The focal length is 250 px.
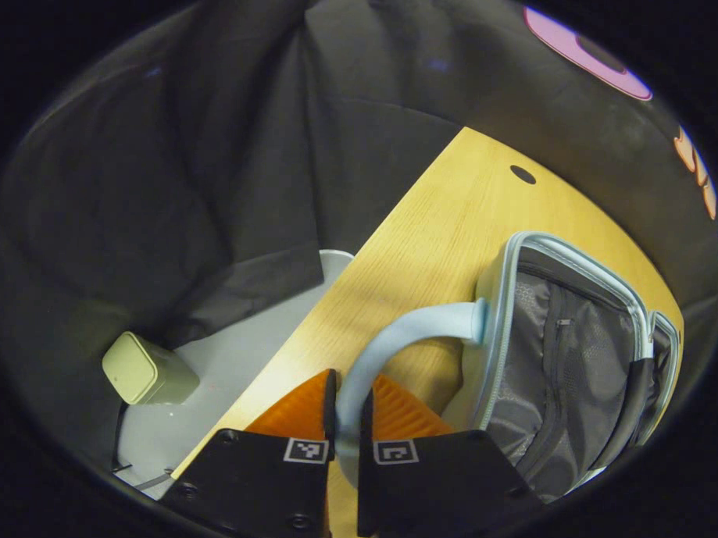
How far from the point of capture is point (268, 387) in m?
0.132

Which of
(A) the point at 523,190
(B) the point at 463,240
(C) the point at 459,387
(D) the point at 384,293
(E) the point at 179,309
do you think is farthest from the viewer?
(E) the point at 179,309

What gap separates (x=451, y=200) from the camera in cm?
26.0

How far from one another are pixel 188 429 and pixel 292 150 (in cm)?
104.8

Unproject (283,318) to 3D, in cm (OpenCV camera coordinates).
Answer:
(-27.3, 20.1, 85.6)

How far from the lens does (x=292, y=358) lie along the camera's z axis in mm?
146

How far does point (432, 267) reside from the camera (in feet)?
0.664

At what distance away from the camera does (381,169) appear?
0.566 metres

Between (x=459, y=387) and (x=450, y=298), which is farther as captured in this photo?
(x=450, y=298)

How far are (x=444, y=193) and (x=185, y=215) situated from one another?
45.2cm

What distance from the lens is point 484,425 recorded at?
0.262 ft

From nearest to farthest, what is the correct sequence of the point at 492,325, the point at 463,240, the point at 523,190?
the point at 492,325, the point at 463,240, the point at 523,190

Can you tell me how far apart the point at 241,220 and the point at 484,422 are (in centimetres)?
60.4

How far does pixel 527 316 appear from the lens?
0.509ft

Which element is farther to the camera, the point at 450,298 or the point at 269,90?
the point at 269,90

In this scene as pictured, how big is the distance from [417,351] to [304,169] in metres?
0.546

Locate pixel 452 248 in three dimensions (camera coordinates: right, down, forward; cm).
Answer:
(8.6, -2.1, 21.8)

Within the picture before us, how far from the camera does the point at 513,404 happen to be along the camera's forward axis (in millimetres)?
116

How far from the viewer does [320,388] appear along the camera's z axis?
112mm

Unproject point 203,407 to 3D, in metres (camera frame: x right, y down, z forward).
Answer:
(-0.535, 0.541, 0.613)

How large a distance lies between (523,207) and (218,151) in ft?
1.671

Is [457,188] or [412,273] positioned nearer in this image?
[412,273]

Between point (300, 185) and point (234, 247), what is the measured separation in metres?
0.245
